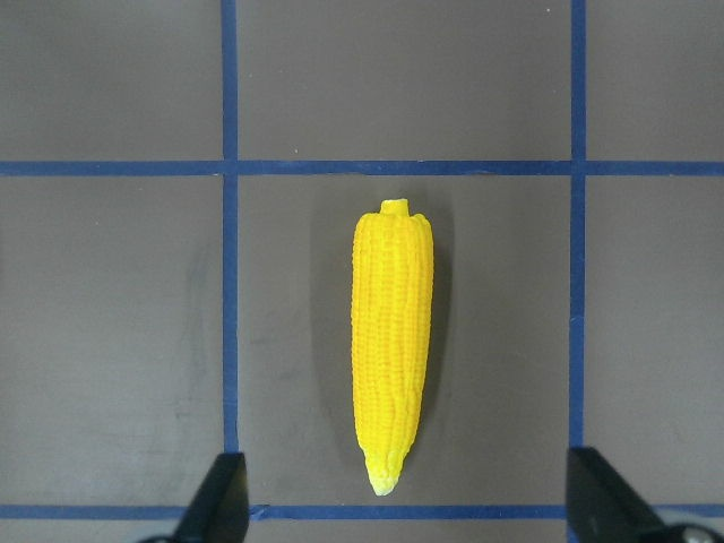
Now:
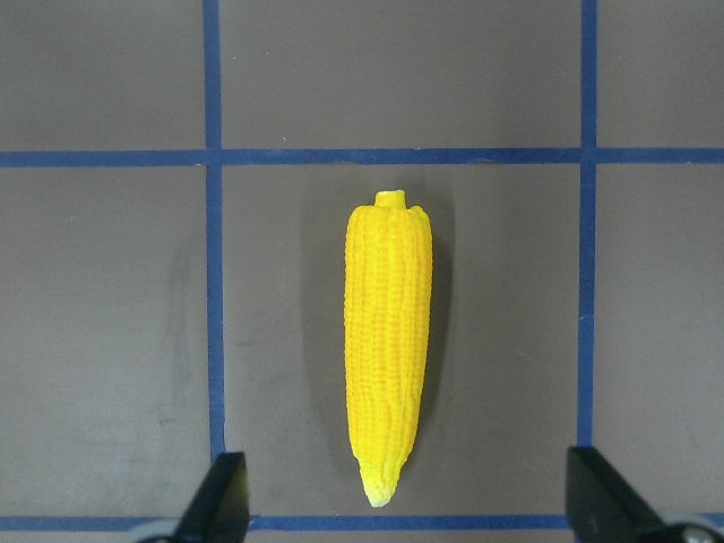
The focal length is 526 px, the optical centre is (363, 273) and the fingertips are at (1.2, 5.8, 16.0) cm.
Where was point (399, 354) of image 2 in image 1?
[403, 350]
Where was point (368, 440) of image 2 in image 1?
[373, 431]
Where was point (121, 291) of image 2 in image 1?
[141, 292]
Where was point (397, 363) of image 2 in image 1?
[401, 359]
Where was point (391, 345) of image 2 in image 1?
[396, 342]
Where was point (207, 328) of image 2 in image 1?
[222, 327]
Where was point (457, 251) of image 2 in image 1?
[456, 256]
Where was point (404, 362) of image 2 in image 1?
[407, 358]
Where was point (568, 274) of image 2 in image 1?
[560, 278]
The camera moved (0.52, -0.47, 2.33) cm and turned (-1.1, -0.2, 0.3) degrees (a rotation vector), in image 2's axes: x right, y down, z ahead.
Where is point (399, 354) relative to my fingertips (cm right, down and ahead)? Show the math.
Match in image 1: (403, 350)
Lens distortion: small
Without the rotation = (403, 350) rotated by (1.1, 0.2, -0.3) degrees = (405, 340)
Disparity in y = 340 − 354 = -14 px
Pixels from centre = 340 − 273 = 67 px
Depth = (focal length × move down − pixels from centre × move ahead) / disparity = (526 × (-0.47) − 67 × 2.33) / (-14) = (-247.22 − 156.11) / (-14) = -403.33 / (-14) = 28.8 cm
Right of the camera = (x − centre x) × depth / focal length = (399 − 363) × 28.8 / 526 = 2.0 cm
Down from the camera = (y − centre y) × depth / focal length = (354 − 273) × 28.8 / 526 = 4.4 cm
From the fingertips = (right, down, depth) − fingertips = (2.0, 4.4, 28.8) − (1.2, 5.8, 16.0) = (0.8, -1.4, 12.8) cm
Between the fingers? no
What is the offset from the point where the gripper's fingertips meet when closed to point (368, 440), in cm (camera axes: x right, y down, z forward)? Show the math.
Match in image 1: (373, 431)
Lens distortion: small
Without the rotation = (373, 431) rotated by (1.1, 0.2, -0.3) degrees = (376, 420)
Disparity in y = 420 − 440 = -20 px
Pixels from centre = 420 − 273 = 147 px
Depth = (focal length × move down − pixels from centre × move ahead) / disparity = (526 × (-0.47) − 147 × 2.33) / (-20) = (-247.22 − 342.51) / (-20) = -589.73 / (-20) = 29.5 cm
Right of the camera = (x − centre x) × depth / focal length = (368 − 363) × 29.5 / 526 = 0.3 cm
Down from the camera = (y − centre y) × depth / focal length = (440 − 273) × 29.5 / 526 = 9.4 cm
From the fingertips = (right, down, depth) − fingertips = (0.3, 9.4, 29.5) − (1.2, 5.8, 16.0) = (-0.9, 3.6, 13.5) cm
Between the fingers? no
